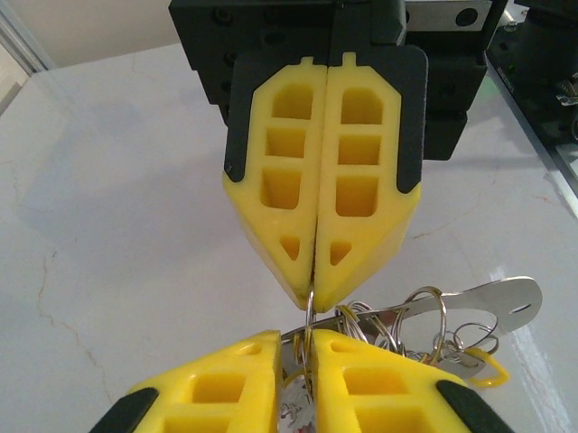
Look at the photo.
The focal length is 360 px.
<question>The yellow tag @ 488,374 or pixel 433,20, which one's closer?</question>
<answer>pixel 433,20</answer>
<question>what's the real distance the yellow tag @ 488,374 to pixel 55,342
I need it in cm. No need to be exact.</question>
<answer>33</answer>
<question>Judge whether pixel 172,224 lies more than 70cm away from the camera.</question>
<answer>nope</answer>
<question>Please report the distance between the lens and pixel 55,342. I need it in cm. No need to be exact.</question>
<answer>30</answer>
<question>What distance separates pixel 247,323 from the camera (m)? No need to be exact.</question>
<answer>0.28</answer>
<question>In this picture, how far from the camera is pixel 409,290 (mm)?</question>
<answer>267</answer>
